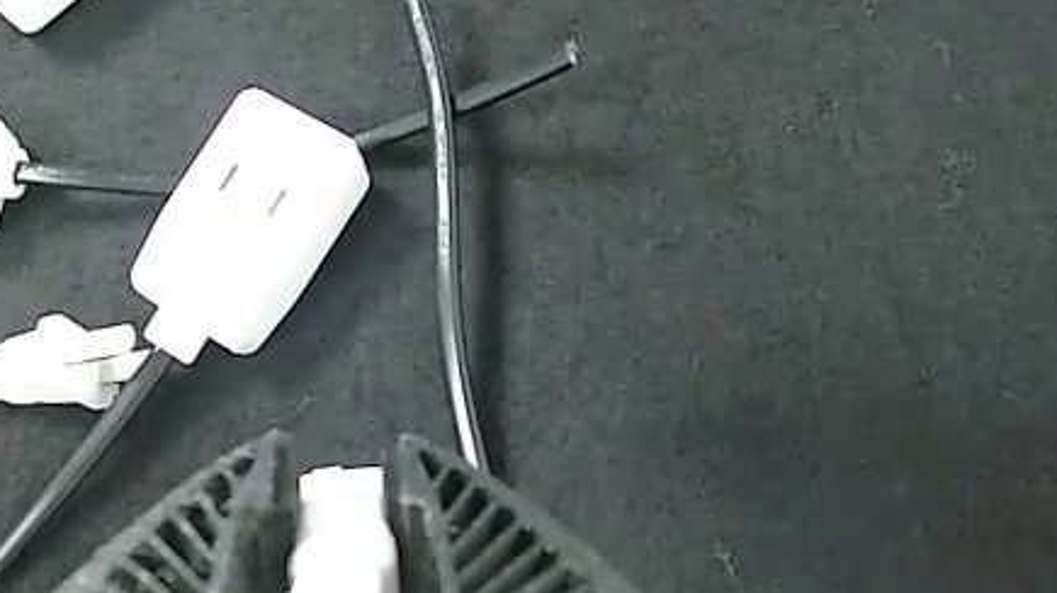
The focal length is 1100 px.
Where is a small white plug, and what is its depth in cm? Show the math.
Position in the image: (61, 360)
Edge pixels: (31, 402), (33, 329)
Size in the image = √((33 − 31)² + (402 − 329)²) = 73 px
Physical size ≈ 1.5 cm
Distance from the camera = focal length × physical size ÷ size in the image = 1100 × 1.5 ÷ 73 = 22.6 cm
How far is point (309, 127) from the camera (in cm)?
22.5
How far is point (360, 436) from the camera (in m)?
0.225
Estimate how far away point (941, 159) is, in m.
0.224
